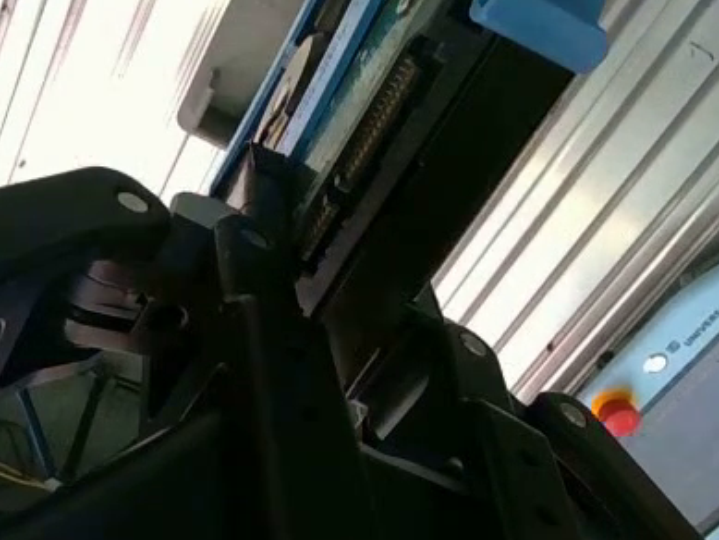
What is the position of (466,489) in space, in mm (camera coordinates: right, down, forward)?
(13, 28, 95)

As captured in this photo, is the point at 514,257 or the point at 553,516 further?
the point at 514,257

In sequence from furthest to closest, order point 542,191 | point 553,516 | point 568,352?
1. point 568,352
2. point 542,191
3. point 553,516

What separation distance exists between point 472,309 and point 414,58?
0.50 m

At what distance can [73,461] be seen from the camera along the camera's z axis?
1.69m

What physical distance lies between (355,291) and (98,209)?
0.04 metres

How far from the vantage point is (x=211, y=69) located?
0.48 m

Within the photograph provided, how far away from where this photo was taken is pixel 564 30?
0.10 metres

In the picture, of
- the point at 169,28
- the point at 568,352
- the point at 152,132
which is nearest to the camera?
the point at 169,28

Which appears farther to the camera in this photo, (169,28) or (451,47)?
(169,28)

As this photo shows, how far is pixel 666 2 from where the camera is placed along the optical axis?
49.5cm

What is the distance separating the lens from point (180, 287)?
4.34 inches

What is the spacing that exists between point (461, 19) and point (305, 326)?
5.0 cm

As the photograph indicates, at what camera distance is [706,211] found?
0.58 meters

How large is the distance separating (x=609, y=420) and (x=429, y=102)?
52.8cm

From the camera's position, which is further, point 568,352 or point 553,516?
point 568,352

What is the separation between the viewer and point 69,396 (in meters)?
1.62

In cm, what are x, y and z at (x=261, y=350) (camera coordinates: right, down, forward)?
(-1.2, 1.0, 8.8)

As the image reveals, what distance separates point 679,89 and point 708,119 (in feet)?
0.11

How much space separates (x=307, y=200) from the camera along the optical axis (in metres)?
0.14

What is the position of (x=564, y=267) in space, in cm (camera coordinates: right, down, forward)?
(15.7, -0.2, 58.8)

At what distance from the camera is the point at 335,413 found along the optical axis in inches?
3.36

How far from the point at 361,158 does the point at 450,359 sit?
1.40 inches
